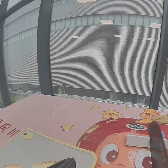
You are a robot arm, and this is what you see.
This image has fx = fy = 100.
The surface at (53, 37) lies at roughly 1482 mm from the camera.
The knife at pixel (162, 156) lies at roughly 113 mm from the camera.
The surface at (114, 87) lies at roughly 1217 mm from the camera.
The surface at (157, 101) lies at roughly 858 mm from the camera.
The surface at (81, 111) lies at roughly 416 mm from the camera.
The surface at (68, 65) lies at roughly 1450 mm from the camera.
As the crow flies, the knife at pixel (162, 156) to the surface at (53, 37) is 1660 mm.
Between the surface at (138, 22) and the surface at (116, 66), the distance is 539 mm.
